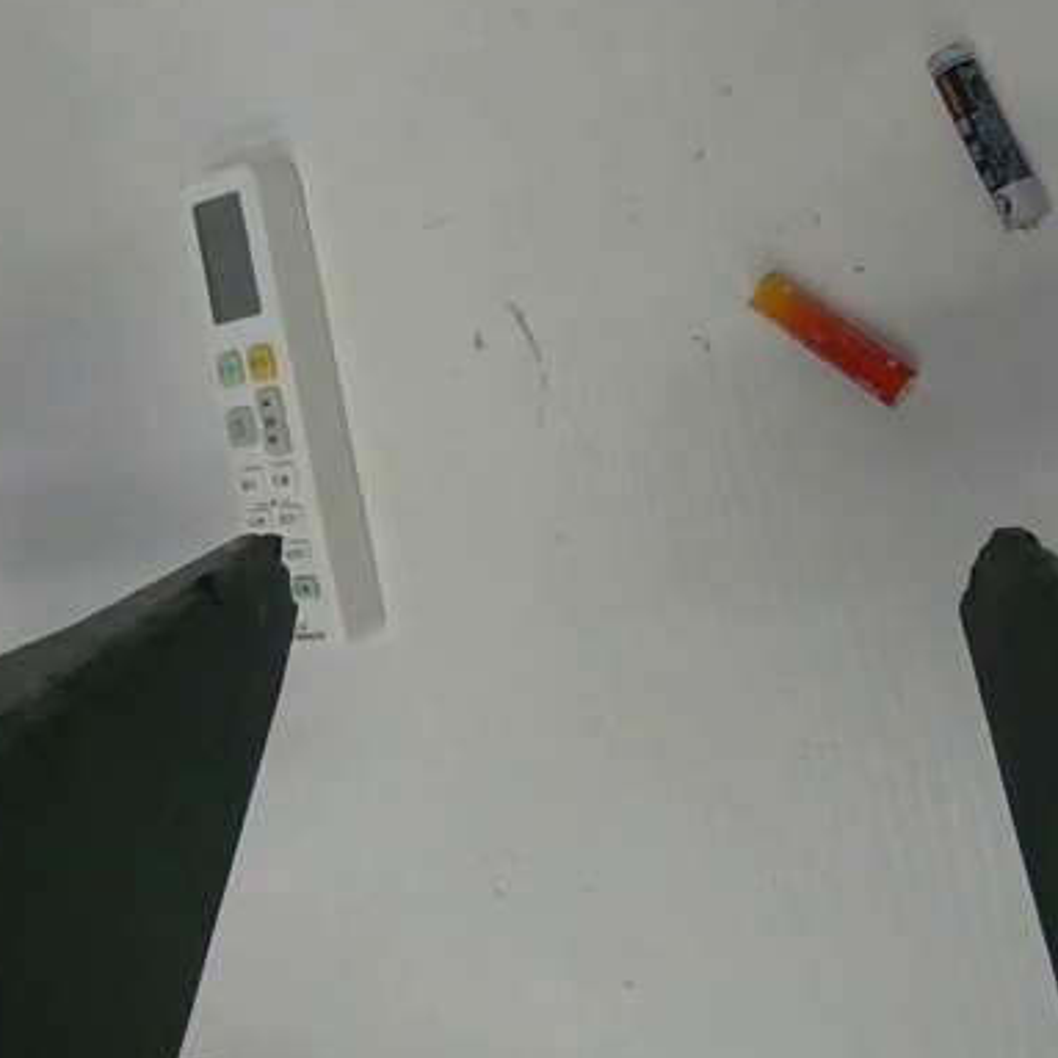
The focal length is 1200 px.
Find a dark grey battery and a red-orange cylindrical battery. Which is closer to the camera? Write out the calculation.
Dark grey battery: pixel (1012, 186), depth ≈ 25.7 cm
Red-orange cylindrical battery: pixel (802, 316), depth ≈ 28.4 cm
Compare the depths: 25.7 < 28.4
Closer to the camera: dark grey battery
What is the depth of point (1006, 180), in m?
0.26
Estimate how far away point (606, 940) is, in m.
0.35
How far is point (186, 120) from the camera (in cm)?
39.3
